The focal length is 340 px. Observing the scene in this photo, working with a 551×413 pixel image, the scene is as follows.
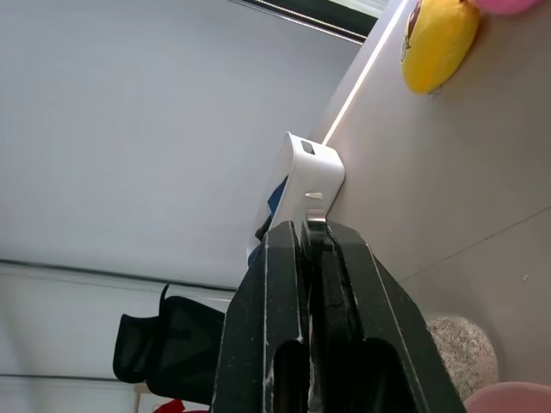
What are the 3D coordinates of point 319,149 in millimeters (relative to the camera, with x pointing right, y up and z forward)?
(76, 89, 532)

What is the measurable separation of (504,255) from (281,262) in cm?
24.0

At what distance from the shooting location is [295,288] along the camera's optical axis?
0.064 metres

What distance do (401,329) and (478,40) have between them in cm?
35.1

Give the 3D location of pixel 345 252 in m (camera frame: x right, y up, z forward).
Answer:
(0.016, -0.010, 0.072)

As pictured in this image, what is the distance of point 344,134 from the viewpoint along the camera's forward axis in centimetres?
56.9

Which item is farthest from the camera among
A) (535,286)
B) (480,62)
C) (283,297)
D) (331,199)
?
(331,199)

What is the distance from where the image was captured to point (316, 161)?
0.494 meters

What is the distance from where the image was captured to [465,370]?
0.239 meters

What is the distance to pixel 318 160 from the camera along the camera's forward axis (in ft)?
1.629

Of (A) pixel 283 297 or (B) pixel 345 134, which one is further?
(B) pixel 345 134

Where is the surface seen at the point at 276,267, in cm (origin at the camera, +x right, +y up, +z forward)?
(0.1, -1.2, 6.9)

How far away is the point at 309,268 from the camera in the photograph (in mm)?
73

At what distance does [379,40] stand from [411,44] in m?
0.227

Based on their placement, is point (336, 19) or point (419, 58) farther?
point (336, 19)

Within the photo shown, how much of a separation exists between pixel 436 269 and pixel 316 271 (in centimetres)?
27.4

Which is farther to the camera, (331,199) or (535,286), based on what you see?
(331,199)

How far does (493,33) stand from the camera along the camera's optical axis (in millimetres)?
296

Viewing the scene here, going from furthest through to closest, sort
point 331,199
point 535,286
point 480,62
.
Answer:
1. point 331,199
2. point 480,62
3. point 535,286

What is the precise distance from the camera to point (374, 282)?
0.065 meters

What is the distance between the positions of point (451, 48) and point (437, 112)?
6.3 cm

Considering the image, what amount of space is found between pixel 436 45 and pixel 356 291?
32.6 cm

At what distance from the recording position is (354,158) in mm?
514
